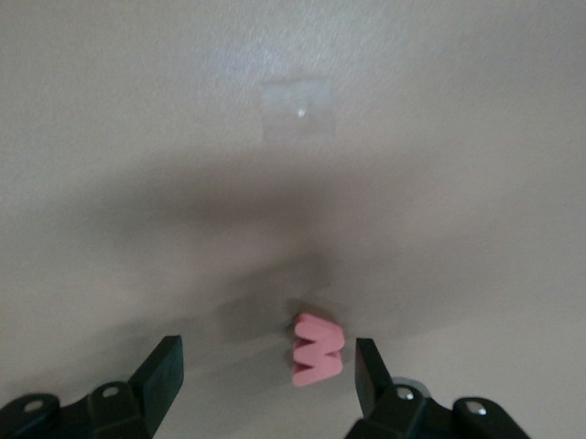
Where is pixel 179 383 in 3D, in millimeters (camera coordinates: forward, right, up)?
(148, -49, -69)

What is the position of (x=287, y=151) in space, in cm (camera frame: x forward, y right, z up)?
(15.3, -0.4, 3.0)

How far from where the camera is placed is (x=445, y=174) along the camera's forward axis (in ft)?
0.523

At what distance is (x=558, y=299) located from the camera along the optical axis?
17.8 cm

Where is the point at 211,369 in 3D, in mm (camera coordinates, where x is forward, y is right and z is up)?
(178, -42, -75)

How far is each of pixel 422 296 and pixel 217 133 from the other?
0.124 meters

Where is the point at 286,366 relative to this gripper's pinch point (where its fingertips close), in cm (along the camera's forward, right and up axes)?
(1.6, 0.6, -1.4)

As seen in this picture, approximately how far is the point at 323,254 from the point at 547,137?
0.372 feet

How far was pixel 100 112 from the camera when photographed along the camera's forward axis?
14.5 centimetres

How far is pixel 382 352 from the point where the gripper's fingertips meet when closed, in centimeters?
5.8

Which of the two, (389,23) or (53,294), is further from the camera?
(53,294)

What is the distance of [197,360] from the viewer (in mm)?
176

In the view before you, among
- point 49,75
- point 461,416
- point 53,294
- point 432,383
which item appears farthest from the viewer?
point 432,383

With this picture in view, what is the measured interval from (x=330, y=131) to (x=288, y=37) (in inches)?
1.61

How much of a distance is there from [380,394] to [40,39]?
0.181 m

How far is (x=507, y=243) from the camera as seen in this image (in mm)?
169

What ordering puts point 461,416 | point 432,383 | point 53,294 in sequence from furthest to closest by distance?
1. point 432,383
2. point 53,294
3. point 461,416

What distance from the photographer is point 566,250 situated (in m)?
0.171

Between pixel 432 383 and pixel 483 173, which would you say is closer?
pixel 483 173

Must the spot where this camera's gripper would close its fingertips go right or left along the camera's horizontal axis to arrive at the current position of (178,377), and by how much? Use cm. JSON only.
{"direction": "left", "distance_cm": 3.8}

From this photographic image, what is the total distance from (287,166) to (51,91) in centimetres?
10.0

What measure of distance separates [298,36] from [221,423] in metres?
0.192

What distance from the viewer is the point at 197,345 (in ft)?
0.570

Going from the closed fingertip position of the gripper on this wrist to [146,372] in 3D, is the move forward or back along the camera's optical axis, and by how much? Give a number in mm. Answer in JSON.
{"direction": "back", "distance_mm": 43}

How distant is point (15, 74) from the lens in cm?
14.0

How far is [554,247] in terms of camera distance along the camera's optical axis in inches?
6.73
